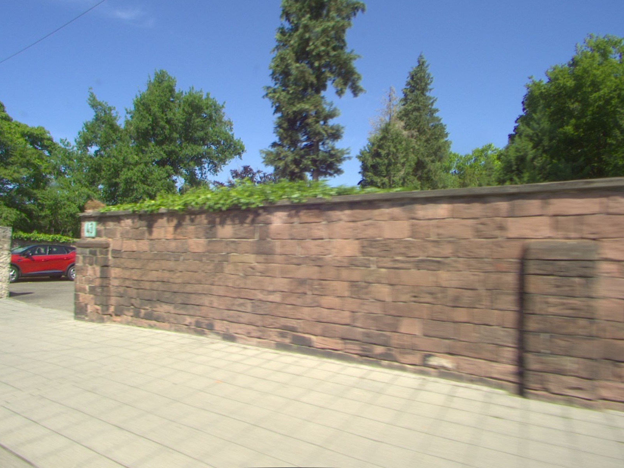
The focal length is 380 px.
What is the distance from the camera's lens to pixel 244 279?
5.52 m

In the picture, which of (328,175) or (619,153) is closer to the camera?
(328,175)

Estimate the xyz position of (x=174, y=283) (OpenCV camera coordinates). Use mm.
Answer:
(-2286, 795, 6238)

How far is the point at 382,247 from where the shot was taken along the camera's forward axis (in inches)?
179

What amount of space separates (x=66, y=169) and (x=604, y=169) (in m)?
40.2

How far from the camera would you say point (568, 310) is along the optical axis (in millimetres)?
3685

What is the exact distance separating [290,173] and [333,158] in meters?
1.41

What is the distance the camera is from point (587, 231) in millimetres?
3635

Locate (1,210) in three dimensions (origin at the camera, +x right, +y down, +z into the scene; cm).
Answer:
(-2190, -162, 2583)

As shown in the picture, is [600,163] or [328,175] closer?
[328,175]

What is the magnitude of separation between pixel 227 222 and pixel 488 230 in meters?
3.55

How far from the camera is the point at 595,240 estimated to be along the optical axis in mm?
3615

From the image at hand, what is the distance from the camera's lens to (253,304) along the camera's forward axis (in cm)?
543

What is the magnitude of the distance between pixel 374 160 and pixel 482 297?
65.3ft

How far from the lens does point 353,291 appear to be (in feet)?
15.5

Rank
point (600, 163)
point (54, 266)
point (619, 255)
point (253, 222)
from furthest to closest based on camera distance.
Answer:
point (600, 163)
point (54, 266)
point (253, 222)
point (619, 255)

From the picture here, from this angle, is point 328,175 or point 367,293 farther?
point 328,175

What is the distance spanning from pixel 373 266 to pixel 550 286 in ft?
5.72

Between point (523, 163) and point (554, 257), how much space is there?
52.7ft

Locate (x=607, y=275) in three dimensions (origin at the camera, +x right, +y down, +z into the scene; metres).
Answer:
(2.62, 0.36, 3.57)

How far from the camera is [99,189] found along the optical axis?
99.2ft

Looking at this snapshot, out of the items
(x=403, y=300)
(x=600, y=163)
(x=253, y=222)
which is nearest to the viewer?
(x=403, y=300)

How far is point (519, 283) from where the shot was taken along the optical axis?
12.4ft
